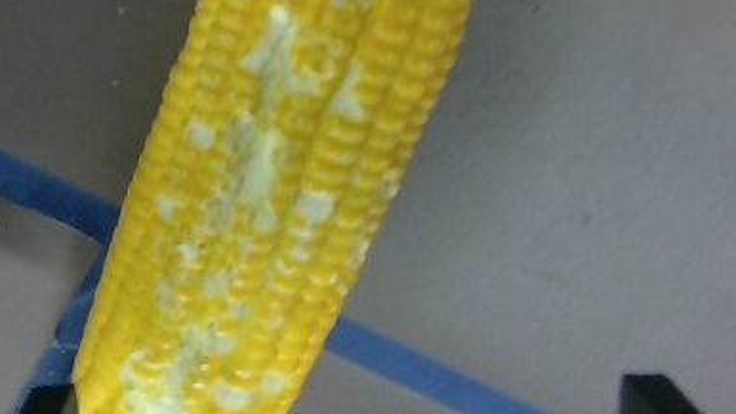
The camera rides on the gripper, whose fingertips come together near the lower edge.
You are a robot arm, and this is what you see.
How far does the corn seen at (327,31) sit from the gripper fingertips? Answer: 67 mm
